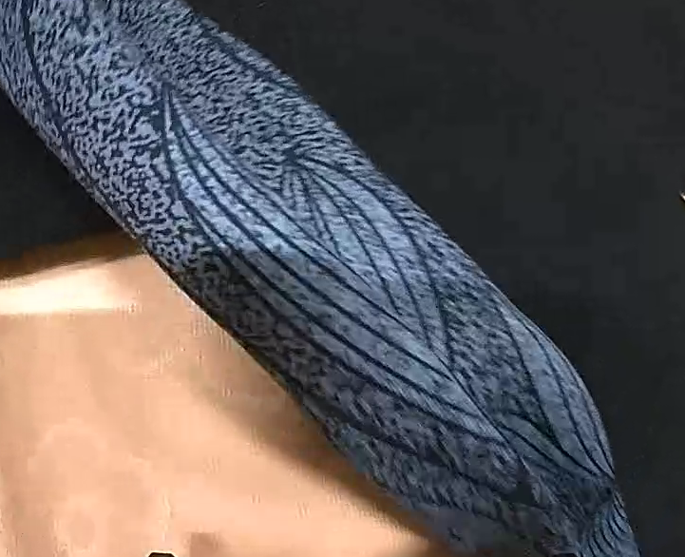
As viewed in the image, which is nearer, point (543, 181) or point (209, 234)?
point (209, 234)

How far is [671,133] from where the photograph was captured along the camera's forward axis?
223 millimetres

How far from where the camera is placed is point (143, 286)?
0.136 m

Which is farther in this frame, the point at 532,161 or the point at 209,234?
the point at 532,161

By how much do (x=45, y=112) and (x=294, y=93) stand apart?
0.065 meters

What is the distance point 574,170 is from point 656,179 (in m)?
0.049

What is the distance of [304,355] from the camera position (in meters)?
0.135

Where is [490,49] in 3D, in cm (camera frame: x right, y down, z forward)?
(5.0, -8.2, 19.0)

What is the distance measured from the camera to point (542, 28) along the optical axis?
0.203 metres

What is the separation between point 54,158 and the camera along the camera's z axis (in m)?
0.133

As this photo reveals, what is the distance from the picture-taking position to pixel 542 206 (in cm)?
18.5

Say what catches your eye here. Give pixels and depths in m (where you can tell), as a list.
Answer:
- pants [452, 91]: 0.180 m
- blue-grey leaf-print band [319, 253]

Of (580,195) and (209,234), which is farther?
(580,195)

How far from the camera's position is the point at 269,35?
16.0 centimetres

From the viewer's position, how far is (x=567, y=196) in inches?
7.50

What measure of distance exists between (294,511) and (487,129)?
0.426ft

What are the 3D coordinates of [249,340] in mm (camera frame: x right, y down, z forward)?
(-22, 14, 137)

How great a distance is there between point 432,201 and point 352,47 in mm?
54
